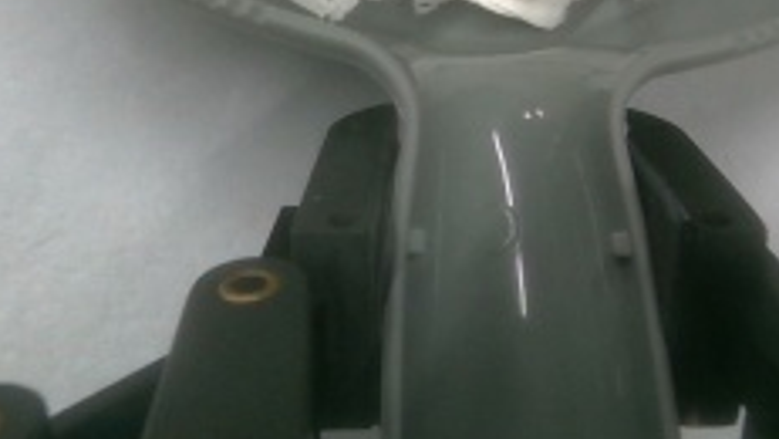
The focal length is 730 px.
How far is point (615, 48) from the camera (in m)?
0.111
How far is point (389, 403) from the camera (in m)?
0.074
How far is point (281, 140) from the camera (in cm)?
11.8
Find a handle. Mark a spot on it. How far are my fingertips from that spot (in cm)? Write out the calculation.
Where the fingertips would meet: at (491, 170), depth ≈ 11.4 cm
Handle: at (531, 410), depth ≈ 7.4 cm
Forward = object depth - fingertip depth = 7.4 - 11.4 = -4.0 cm
Right of the fingertips ≈ 0.1 cm
Down from the fingertips ≈ 2.2 cm
Total distance = √(forward² + right² + down²) = √((-4.0)² + 0.1² + 2.2²) = 4.6 cm
